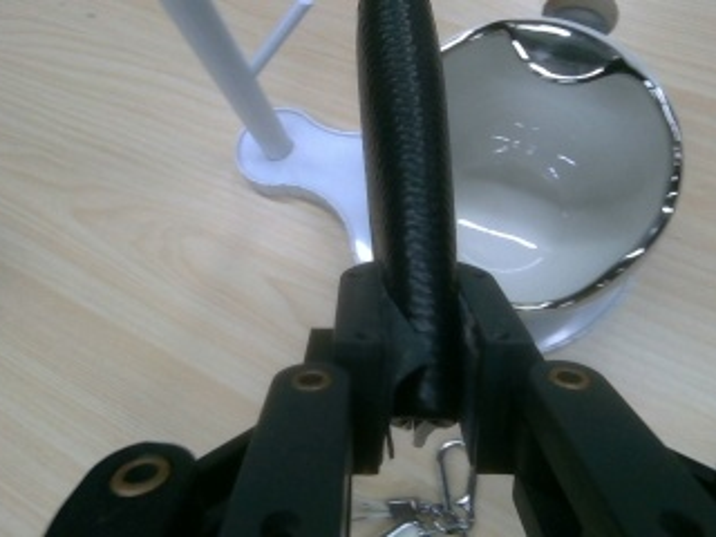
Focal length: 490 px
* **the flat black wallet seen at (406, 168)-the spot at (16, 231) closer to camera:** The flat black wallet seen at (406, 168)
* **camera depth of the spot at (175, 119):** 0.36 metres
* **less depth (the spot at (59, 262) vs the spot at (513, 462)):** The spot at (513, 462)
